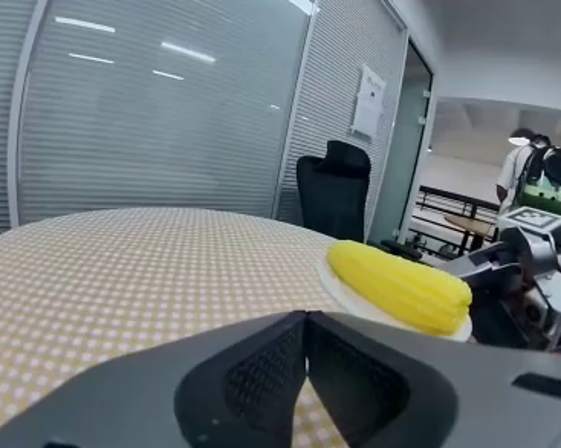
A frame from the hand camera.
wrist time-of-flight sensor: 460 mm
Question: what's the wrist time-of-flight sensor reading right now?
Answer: the wrist time-of-flight sensor reads 460 mm.

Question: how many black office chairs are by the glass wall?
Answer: just one

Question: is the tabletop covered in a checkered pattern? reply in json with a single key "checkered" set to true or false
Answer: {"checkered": true}

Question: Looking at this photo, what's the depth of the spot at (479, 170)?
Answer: 272 centimeters

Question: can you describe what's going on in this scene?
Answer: it's an office-like room seen from a gripper just above a table with a checkered cloth. a yellow corn-shaped item sits on a white plate, with some robot hardware off to the right. behind the table there are glass panels with blinds, a chair, and a person in the background.

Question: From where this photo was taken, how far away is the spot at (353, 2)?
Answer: 103 centimeters

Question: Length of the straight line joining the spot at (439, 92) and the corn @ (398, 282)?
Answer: 306 centimeters

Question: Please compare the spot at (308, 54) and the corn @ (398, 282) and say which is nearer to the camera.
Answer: the corn @ (398, 282)

